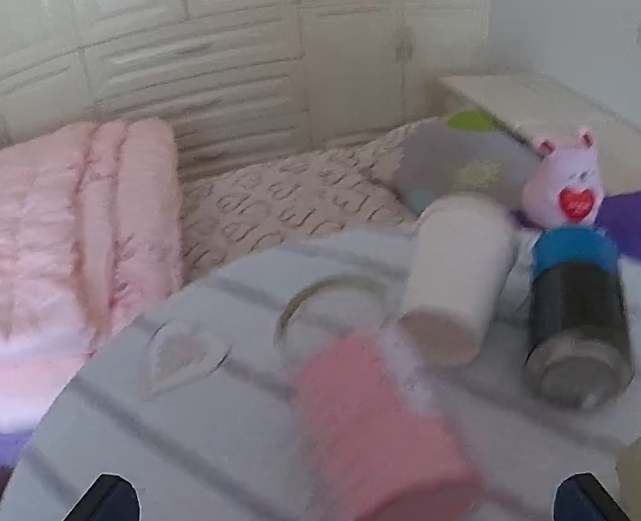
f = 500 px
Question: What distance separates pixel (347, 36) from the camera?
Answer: 1.78 metres

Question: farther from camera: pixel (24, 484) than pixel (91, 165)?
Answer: No

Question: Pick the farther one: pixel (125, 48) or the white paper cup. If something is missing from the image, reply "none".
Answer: Pixel (125, 48)

